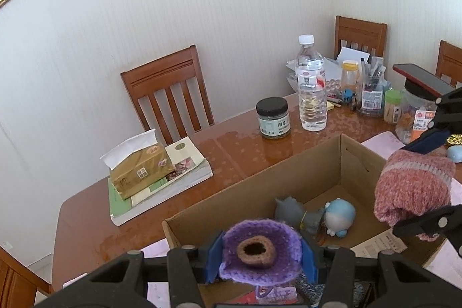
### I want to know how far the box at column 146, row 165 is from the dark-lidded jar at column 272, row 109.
28.3 centimetres

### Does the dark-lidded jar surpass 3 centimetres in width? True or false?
true

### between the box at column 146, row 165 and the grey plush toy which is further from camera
the box

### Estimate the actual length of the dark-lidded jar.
9.7 centimetres

